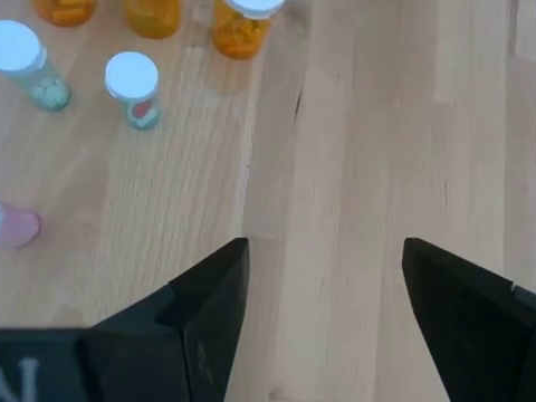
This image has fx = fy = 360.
A gripper closing on the white cap at (130, 70) needs an opening of about 3 cm.
The Euclidean distance from the small white-capped bottle at (11, 49) to the small yellow bottle at (241, 16) measures 12 cm.
In the comparison between the white cap at (130, 70) and the small yellow bottle at (241, 16), the closer to the camera is the white cap.
